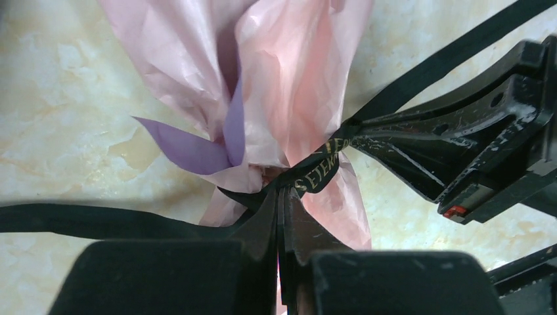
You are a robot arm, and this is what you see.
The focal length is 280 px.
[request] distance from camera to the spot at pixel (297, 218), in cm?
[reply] 9.9 cm
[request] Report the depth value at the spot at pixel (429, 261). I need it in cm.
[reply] 3.3 cm
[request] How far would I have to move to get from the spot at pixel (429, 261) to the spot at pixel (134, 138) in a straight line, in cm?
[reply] 23.2 cm
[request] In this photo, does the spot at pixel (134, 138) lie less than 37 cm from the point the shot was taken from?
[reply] yes
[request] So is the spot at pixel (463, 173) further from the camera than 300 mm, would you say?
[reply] no
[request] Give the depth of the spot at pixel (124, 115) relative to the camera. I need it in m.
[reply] 0.216 m
